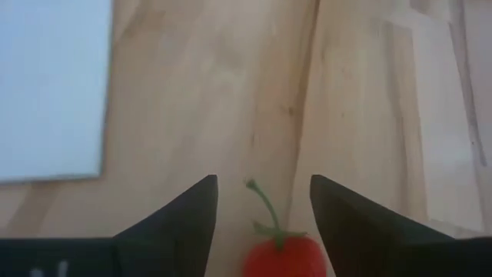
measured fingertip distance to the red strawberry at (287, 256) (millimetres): 35
